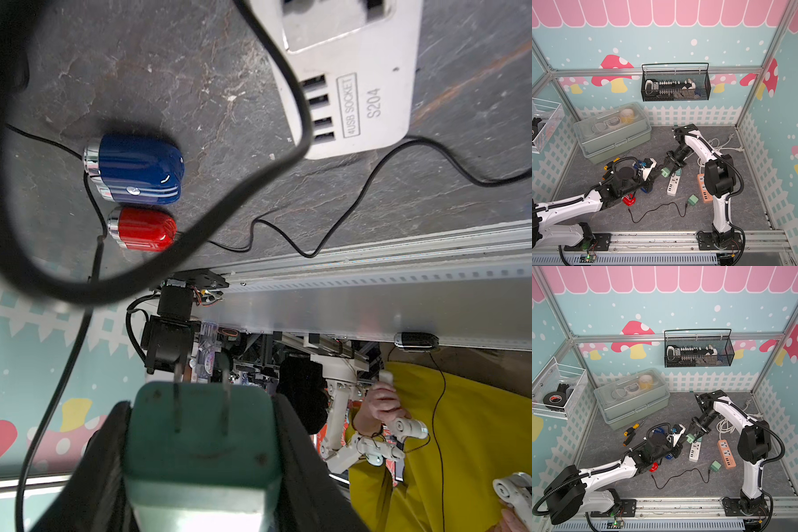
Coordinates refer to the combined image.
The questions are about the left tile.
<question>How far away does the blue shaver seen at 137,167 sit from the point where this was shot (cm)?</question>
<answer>19.1 centimetres</answer>
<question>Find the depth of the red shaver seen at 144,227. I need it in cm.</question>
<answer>28.9 centimetres</answer>
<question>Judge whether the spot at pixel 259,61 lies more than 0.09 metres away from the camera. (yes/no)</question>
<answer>yes</answer>
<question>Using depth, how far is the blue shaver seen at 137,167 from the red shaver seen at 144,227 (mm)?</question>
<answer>108 millimetres</answer>
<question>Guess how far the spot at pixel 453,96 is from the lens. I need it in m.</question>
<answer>0.175 metres</answer>
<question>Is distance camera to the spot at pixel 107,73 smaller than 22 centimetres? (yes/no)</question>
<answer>yes</answer>
